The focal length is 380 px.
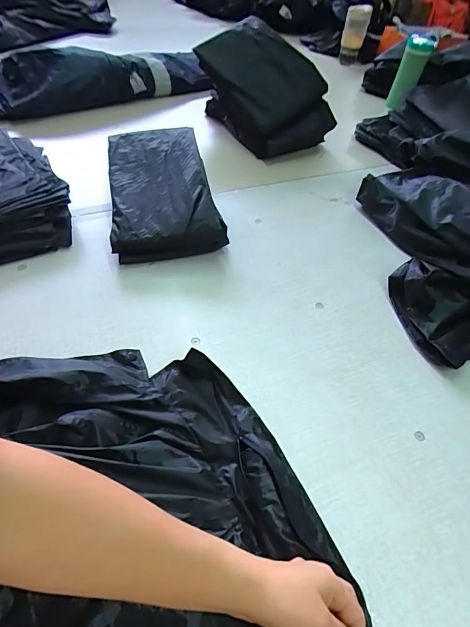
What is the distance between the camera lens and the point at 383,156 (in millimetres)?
1015

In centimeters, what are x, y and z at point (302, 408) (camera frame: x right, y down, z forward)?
(9.1, 12.8, 51.6)

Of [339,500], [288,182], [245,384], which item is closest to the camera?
[339,500]

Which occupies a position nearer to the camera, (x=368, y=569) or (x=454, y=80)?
(x=368, y=569)

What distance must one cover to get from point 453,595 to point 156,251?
1.962ft

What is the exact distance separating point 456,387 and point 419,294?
16.0cm

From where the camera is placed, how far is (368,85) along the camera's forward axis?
50.13 inches

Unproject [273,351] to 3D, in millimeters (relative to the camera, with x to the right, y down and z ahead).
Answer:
(57, 57, 572)

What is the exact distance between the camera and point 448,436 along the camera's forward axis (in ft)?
1.678

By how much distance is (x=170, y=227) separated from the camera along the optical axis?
0.651 metres

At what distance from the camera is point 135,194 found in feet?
2.273

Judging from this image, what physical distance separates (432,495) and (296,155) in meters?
0.814

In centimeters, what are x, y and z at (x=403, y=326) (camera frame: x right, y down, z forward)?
(28.0, 2.2, 63.5)

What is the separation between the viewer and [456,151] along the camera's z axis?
790 mm

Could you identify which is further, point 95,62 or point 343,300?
point 95,62

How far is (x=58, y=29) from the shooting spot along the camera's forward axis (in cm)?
135.6

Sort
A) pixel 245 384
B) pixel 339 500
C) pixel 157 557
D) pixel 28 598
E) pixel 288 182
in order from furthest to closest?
pixel 288 182, pixel 245 384, pixel 339 500, pixel 28 598, pixel 157 557

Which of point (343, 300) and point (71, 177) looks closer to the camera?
point (343, 300)

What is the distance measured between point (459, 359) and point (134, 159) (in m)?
0.662

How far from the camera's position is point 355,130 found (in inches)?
41.31

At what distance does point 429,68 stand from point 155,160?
3.192ft

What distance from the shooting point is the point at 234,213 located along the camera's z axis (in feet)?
2.524

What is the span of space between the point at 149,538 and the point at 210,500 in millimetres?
163
